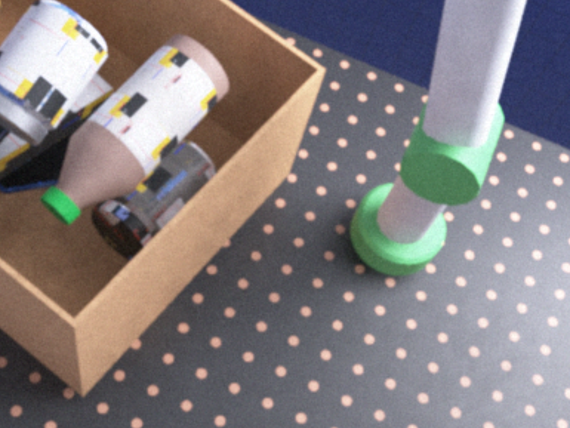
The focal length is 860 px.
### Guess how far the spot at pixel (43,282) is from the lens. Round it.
The depth of the spot at pixel (43,282) is 76 centimeters.

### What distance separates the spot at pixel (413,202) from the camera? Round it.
The range from the camera to the spot at pixel (413,202) is 74 centimeters.

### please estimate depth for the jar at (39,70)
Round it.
The range from the camera to the jar at (39,70) is 64 centimeters.

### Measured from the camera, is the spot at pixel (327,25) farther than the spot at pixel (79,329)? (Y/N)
Y

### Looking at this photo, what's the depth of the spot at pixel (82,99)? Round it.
In this image, the depth of the spot at pixel (82,99) is roughly 81 centimeters.

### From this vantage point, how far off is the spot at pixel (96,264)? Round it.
In camera coordinates, the spot at pixel (96,264) has a depth of 78 centimeters.

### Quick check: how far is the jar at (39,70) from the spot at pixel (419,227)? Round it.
The jar at (39,70) and the spot at pixel (419,227) sit about 36 centimeters from each other.

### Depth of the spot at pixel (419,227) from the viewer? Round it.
The range from the camera to the spot at pixel (419,227) is 78 centimeters.

